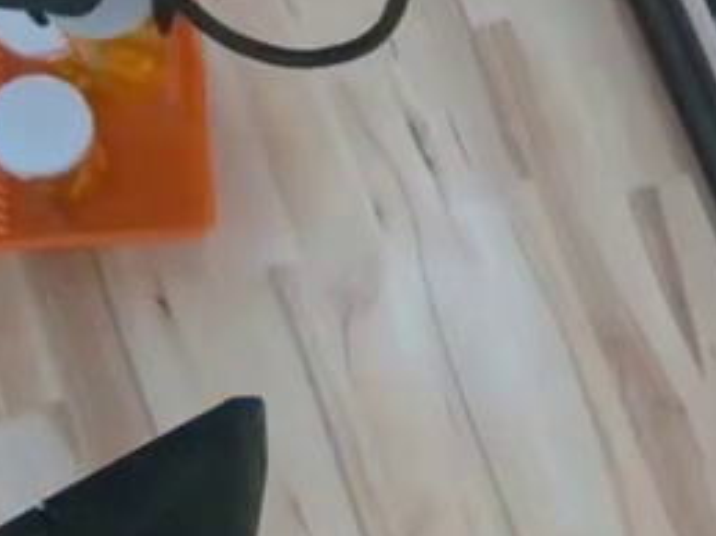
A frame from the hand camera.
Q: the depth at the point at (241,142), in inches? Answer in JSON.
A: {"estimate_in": 18.7}
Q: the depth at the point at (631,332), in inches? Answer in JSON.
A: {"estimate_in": 18.5}
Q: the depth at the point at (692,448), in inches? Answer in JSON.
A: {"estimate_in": 18.1}
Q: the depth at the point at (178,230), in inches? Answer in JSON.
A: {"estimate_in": 16.0}
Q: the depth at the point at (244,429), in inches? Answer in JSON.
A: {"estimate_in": 3.8}
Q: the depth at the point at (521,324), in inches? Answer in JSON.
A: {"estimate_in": 18.3}
